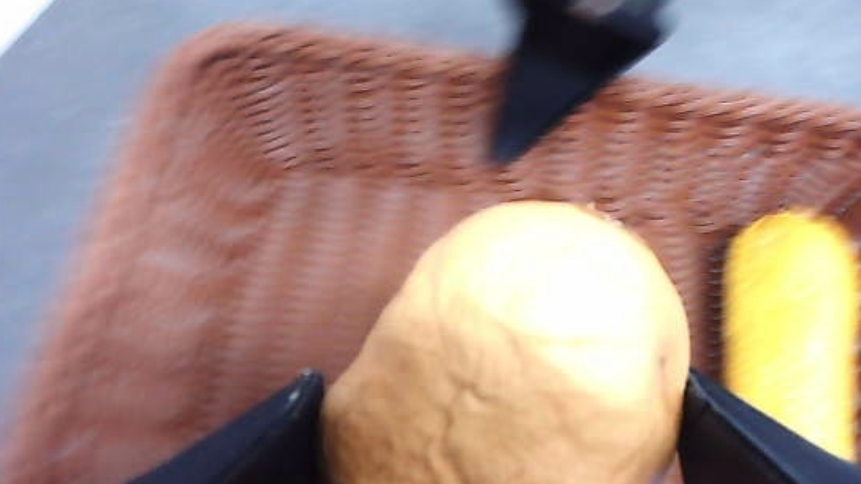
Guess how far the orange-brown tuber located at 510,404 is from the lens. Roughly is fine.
11 cm
